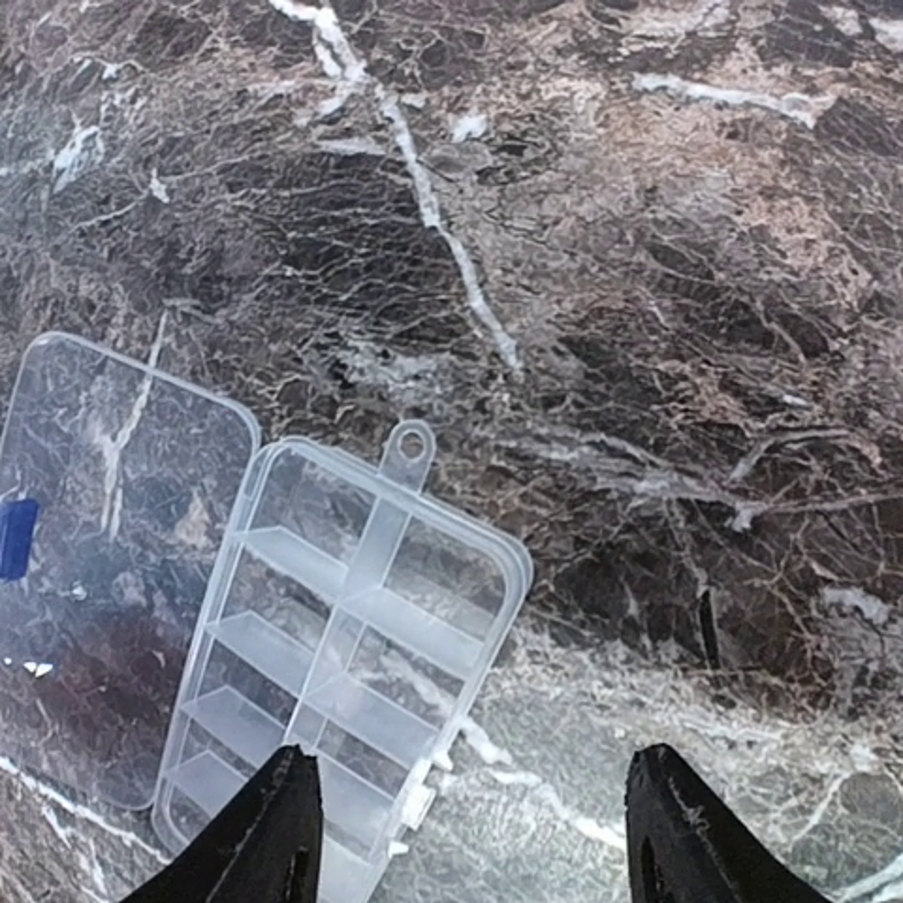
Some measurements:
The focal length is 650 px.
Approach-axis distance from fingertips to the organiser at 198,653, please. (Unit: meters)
Roughly 0.050m.
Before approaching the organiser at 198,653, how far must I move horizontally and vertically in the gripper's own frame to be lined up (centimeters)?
7.0cm to the left and 2.3cm down.
